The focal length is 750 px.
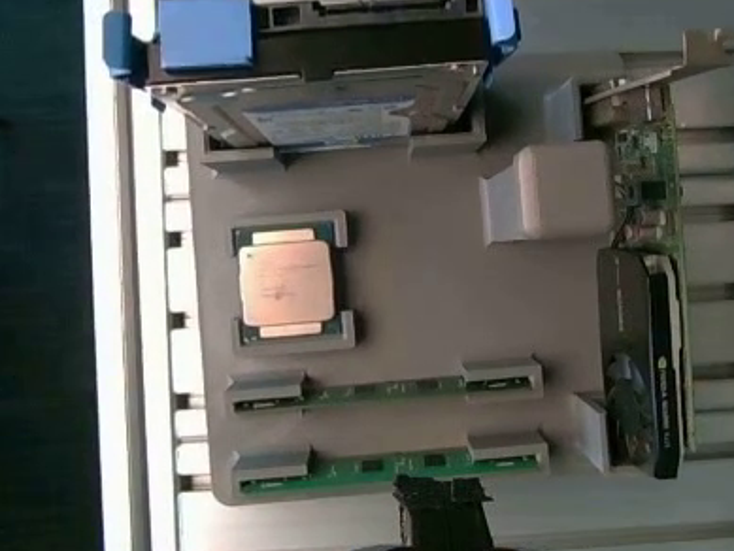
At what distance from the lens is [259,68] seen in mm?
212

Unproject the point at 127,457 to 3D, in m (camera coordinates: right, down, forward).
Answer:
(-0.117, 0.088, 0.376)

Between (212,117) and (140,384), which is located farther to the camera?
(140,384)

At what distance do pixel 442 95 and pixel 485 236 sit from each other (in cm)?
12.4

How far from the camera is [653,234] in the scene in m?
0.29

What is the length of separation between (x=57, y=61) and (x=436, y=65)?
117.1 cm

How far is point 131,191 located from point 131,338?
0.07 meters

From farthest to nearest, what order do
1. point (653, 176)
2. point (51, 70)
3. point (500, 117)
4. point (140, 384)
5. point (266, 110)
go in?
point (51, 70) > point (140, 384) > point (500, 117) > point (653, 176) > point (266, 110)

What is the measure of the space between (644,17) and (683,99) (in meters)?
0.05

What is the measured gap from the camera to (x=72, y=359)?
48.29 inches

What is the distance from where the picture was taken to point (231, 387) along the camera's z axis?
352mm

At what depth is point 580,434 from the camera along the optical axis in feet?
1.17

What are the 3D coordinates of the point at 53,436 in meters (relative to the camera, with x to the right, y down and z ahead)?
(-0.499, 0.256, 1.231)

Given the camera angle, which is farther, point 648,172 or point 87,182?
point 87,182

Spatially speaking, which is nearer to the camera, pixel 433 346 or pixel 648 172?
pixel 648 172

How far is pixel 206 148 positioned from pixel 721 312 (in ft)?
0.86

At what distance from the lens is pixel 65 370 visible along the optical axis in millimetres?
1227

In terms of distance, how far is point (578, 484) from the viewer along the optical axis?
37.0 cm

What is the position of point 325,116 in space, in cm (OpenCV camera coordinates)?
(-1.5, -5.8, 27.0)

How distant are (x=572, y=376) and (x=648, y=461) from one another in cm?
6.7

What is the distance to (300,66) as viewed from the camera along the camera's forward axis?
0.21m

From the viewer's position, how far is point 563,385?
361 mm

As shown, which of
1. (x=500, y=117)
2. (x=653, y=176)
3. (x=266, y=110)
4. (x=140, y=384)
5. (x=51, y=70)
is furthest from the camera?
(x=51, y=70)
